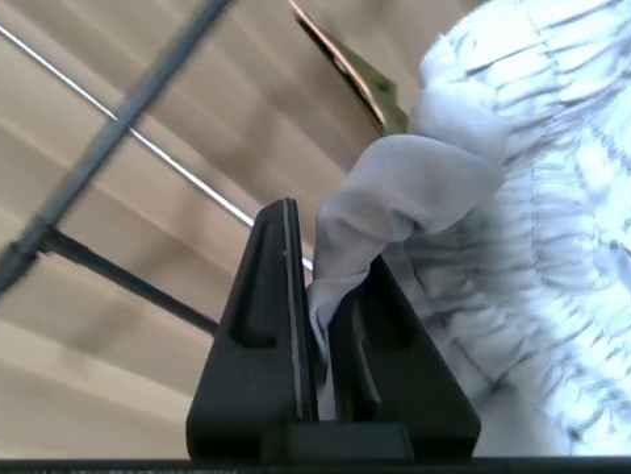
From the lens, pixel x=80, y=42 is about 605 mm away.
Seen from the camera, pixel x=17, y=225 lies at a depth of 633 mm.
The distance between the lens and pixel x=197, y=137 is 735 mm.
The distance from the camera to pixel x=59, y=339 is 744 mm.
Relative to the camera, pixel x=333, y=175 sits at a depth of 926 mm.
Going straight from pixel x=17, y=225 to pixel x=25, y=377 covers 331 mm.
